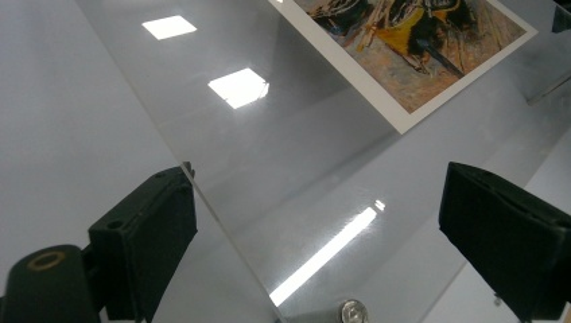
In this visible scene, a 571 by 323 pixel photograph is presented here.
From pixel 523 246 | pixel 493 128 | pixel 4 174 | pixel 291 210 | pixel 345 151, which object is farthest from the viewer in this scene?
pixel 493 128

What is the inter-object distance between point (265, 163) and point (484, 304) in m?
0.164

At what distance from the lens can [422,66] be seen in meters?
0.146

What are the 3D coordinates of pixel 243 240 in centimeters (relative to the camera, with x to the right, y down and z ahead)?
(-2.0, 3.6, 13.6)

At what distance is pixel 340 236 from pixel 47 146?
0.453ft

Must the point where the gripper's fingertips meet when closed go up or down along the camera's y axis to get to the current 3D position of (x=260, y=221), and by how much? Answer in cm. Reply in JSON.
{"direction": "down", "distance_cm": 2.1}

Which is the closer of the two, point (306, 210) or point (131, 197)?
point (131, 197)

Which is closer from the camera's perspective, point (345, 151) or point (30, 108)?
point (30, 108)

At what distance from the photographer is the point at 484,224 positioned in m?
0.076

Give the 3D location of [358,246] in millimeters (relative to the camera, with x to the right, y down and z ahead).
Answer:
(40, 46, 159)

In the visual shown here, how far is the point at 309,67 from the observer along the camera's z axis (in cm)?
18.1

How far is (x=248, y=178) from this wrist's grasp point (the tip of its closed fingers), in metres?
0.042

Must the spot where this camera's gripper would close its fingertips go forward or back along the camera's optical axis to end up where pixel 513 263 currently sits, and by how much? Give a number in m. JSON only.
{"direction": "back", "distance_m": 0.045}

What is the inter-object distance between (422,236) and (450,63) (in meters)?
0.101

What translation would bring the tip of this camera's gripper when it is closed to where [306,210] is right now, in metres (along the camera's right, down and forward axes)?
(0.001, 0.018, 0.039)

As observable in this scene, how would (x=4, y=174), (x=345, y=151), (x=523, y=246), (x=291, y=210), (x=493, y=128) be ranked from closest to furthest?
(x=523, y=246)
(x=4, y=174)
(x=291, y=210)
(x=345, y=151)
(x=493, y=128)

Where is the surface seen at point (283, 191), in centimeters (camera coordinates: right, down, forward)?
(-0.1, 1.5, 15.1)

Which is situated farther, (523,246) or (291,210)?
(291,210)

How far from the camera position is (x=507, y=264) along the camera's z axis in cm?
7.0

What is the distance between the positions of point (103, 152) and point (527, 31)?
27.3 cm

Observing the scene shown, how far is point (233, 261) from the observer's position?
131 mm

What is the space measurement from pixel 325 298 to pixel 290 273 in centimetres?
2.2

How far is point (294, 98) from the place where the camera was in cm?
17.0

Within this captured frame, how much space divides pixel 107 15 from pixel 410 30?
157mm

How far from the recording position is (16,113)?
114mm

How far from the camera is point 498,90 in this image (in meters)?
0.262

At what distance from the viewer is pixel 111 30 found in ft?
0.455
